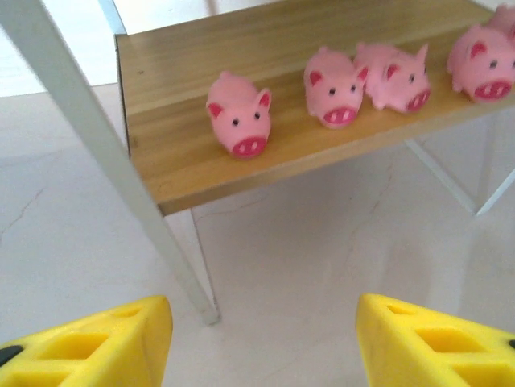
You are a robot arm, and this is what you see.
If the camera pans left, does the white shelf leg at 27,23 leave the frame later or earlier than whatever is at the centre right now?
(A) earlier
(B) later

B

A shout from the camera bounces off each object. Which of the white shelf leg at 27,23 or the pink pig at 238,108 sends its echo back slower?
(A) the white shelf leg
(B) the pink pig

B

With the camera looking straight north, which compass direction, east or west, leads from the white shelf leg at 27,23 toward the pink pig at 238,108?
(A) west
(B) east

B

